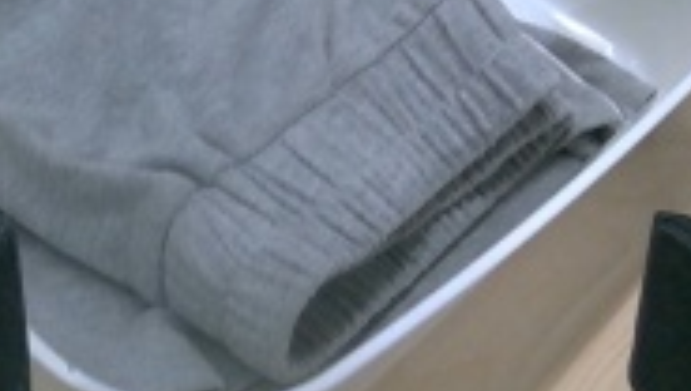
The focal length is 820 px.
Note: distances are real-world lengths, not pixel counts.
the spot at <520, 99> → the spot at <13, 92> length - 148 mm.
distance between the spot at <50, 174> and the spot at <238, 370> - 70 mm.
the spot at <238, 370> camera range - 206 mm.
